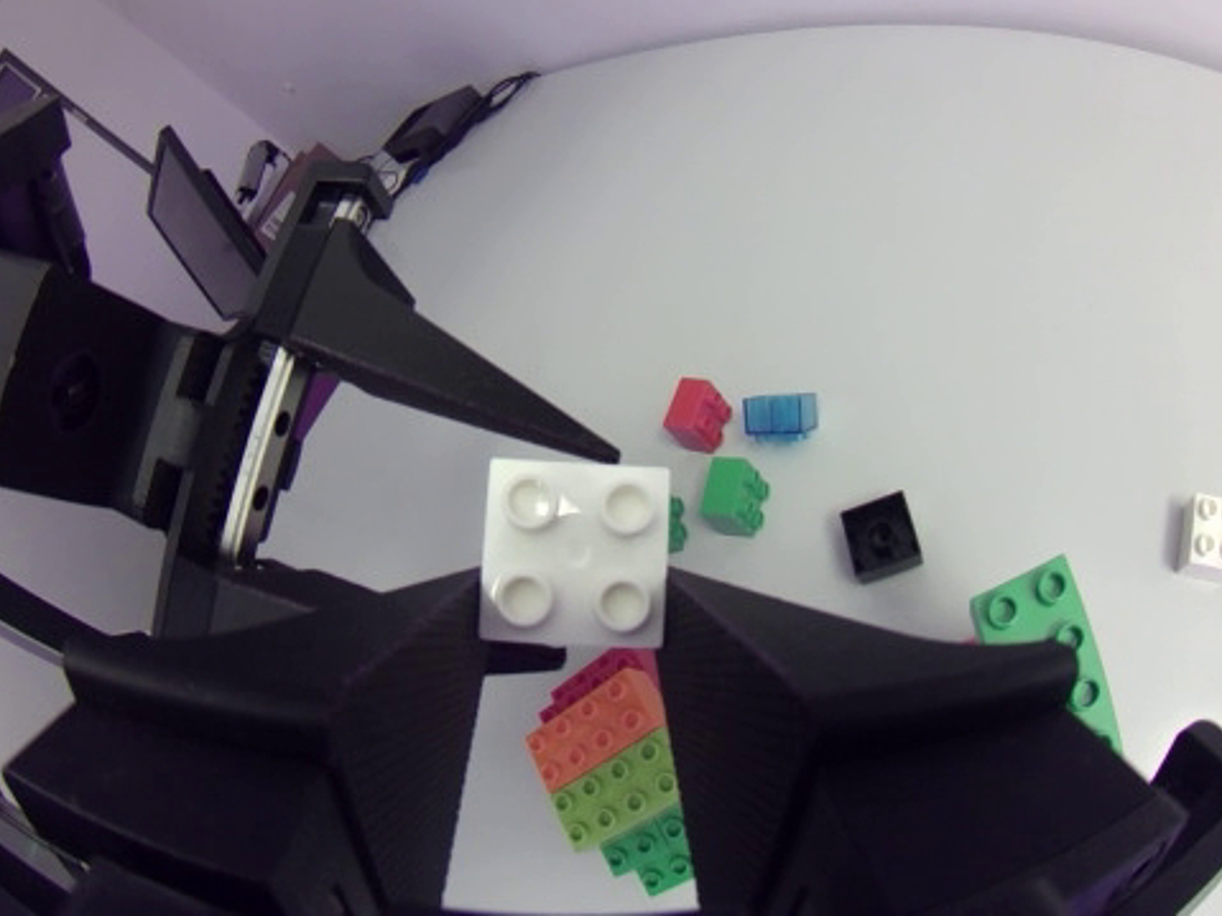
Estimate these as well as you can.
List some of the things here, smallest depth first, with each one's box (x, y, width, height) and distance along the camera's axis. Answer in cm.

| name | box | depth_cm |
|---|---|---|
| lime green toy brick | [969, 556, 154, 197] | 11.1 |
| lime green toy brick | [602, 806, 92, 90] | 19.5 |
| green toy brick | [602, 806, 87, 69] | 19.5 |
| green toy brick | [638, 857, 56, 39] | 19.8 |
| lime green toy brick | [551, 730, 128, 120] | 20.0 |
| orange toy brick | [526, 669, 140, 122] | 22.1 |
| black toy brick | [842, 490, 82, 94] | 23.1 |
| red toy brick | [541, 648, 117, 74] | 26.1 |
| green toy brick | [699, 457, 71, 79] | 27.1 |
| blue translucent toy brick | [742, 393, 77, 48] | 28.4 |
| red toy brick | [663, 378, 69, 74] | 30.8 |
| black computer monitor | [148, 128, 117, 191] | 78.5 |

